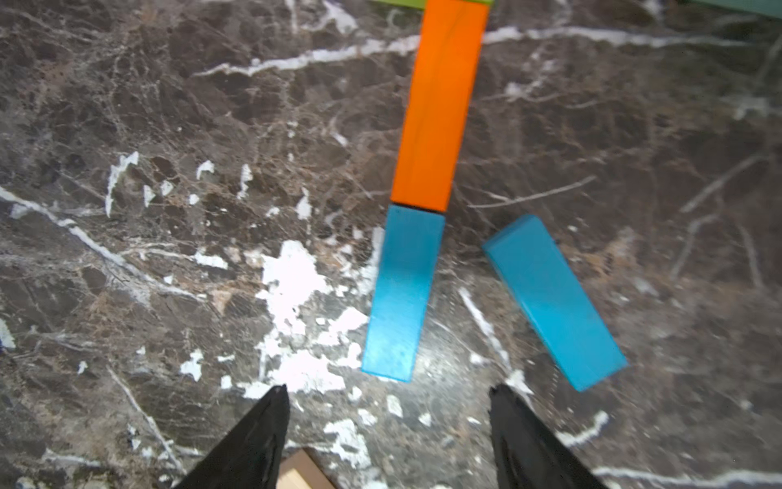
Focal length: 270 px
how long is the thing, the teal block at (414, 228)
[millimeters]
Answer: 88
Hey, how wide's the teal block at (414, 228)? [millimeters]
Answer: 29
Depth reading at the teal block at (414, 228)? [millimeters]
Answer: 140
